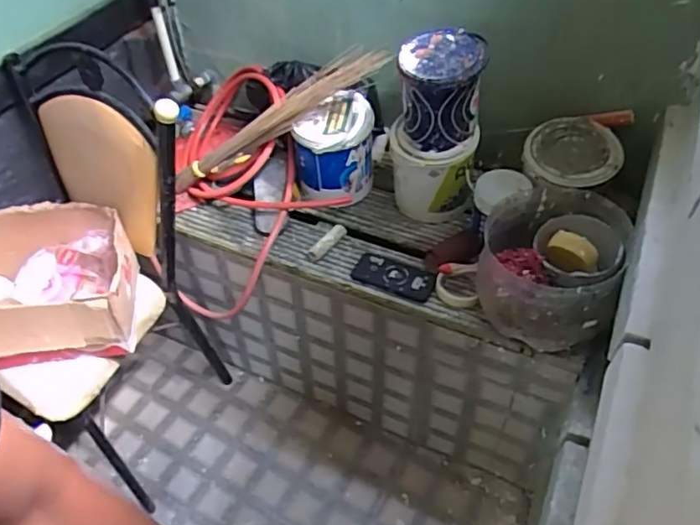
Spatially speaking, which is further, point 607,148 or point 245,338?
point 245,338

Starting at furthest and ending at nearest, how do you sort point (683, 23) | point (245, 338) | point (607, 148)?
point (245, 338)
point (607, 148)
point (683, 23)

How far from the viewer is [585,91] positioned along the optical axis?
1223mm

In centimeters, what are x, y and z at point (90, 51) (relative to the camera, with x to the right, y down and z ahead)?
(-45.1, -36.7, 102.2)

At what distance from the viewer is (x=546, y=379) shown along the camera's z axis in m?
1.157

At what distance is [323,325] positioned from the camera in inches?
54.26

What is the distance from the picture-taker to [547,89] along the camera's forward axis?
1.262 metres

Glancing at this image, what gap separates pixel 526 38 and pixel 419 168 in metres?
0.332

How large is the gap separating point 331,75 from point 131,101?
1.323ft

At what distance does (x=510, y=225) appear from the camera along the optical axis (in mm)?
1141

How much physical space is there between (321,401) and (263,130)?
29.96 inches

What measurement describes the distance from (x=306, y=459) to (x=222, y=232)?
2.150ft

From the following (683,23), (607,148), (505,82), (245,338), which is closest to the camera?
(683,23)

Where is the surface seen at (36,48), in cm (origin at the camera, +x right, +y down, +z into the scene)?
(-58.5, -39.9, 109.1)

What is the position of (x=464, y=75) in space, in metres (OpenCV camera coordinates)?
(0.204, -0.335, 1.082)

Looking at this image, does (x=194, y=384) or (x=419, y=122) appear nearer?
(x=419, y=122)

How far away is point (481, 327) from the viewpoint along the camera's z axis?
3.809 ft

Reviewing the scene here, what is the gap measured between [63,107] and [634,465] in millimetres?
1100

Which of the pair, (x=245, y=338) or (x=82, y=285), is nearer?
(x=82, y=285)

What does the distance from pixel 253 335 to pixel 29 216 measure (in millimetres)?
604

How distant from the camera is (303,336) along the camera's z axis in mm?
1439

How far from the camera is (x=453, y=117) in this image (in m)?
1.160

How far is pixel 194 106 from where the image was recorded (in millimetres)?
1610
